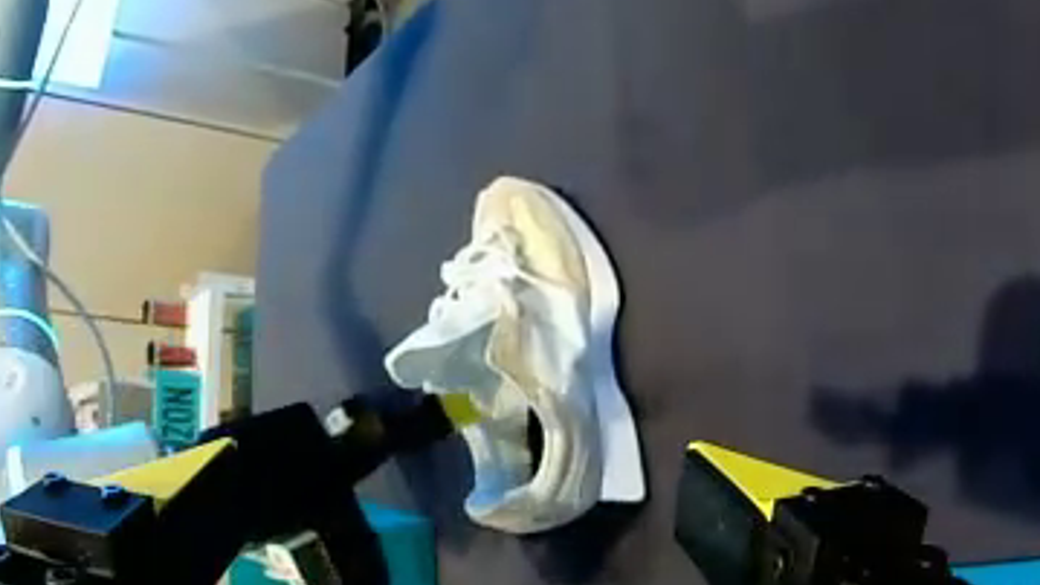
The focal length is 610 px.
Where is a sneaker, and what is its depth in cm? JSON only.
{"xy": [531, 357], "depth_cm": 40.0}
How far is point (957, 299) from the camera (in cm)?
25.0
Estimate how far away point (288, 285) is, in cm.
105.2
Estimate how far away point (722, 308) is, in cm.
37.9
